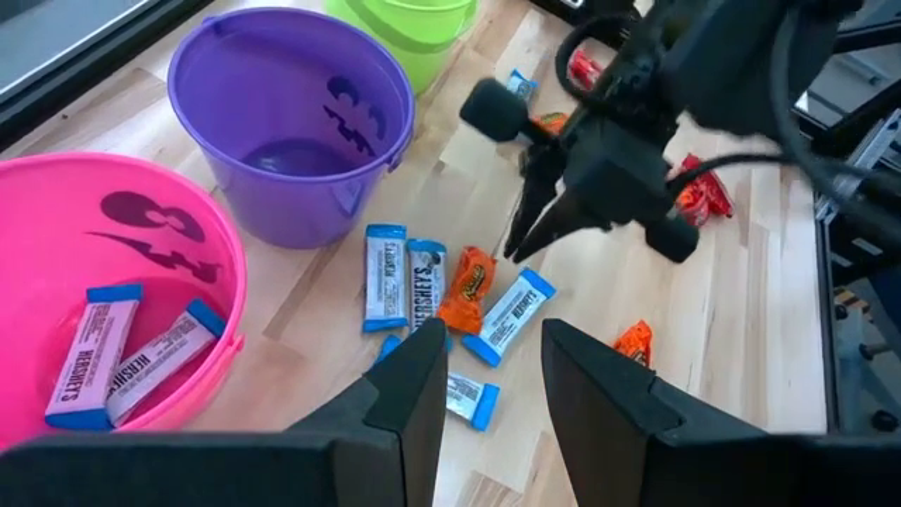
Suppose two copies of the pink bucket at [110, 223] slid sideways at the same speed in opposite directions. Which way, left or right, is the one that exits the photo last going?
right
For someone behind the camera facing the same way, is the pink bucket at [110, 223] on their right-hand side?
no
